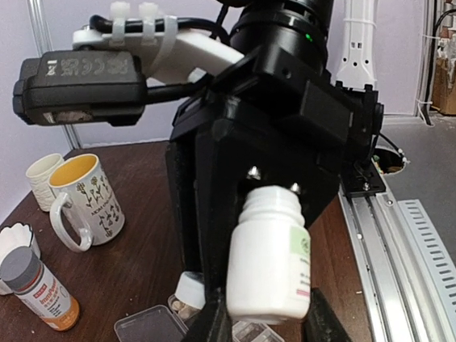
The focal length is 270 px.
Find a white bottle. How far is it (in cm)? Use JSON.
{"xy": [268, 284], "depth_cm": 7.3}
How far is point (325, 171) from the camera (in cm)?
11.6
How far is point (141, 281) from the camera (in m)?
0.30
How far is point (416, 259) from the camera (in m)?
0.29
